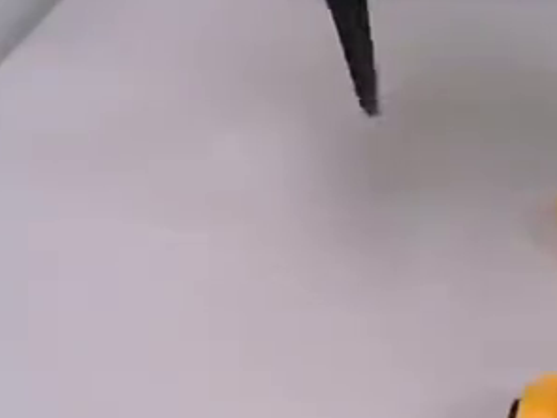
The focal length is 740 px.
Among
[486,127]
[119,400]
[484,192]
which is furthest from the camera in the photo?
[486,127]

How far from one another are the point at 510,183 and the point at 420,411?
0.405 ft

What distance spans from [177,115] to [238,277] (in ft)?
0.47

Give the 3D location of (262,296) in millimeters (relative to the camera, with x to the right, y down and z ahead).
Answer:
(-6, 38, 316)

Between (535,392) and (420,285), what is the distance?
8.8cm

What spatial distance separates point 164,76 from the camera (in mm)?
474

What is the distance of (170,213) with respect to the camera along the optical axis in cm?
37.4

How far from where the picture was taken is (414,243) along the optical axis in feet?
1.03

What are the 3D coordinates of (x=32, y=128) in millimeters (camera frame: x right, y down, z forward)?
(-146, -47, 468)

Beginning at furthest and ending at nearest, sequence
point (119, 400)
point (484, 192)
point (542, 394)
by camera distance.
1. point (484, 192)
2. point (119, 400)
3. point (542, 394)

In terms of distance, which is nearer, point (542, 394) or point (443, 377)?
point (542, 394)

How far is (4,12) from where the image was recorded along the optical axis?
567 millimetres

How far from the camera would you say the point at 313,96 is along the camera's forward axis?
0.42m

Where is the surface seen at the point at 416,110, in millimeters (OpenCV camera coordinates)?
(73, -52, 385)

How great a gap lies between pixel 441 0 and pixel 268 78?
0.397 ft

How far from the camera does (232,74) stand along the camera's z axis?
456 mm

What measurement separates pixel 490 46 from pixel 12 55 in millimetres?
333

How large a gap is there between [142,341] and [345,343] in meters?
0.09

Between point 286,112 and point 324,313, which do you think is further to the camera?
point 286,112

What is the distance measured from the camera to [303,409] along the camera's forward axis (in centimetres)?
26.9

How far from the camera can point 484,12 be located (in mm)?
438

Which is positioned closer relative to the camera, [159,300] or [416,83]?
[159,300]

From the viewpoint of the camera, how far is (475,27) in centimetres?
42.8
